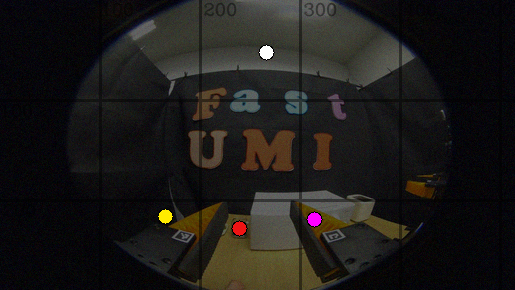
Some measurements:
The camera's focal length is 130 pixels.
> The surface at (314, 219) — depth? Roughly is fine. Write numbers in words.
Ninety-three millimetres.
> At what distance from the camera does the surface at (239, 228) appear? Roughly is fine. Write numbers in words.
Five hundred eight millimetres.
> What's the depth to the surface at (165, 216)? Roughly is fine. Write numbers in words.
Six hundred sixty-nine millimetres.
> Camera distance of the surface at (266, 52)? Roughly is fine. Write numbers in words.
One thousand forty-three millimetres.
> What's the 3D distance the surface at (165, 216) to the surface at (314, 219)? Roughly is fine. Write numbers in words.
One thousand ninety-six millimetres.
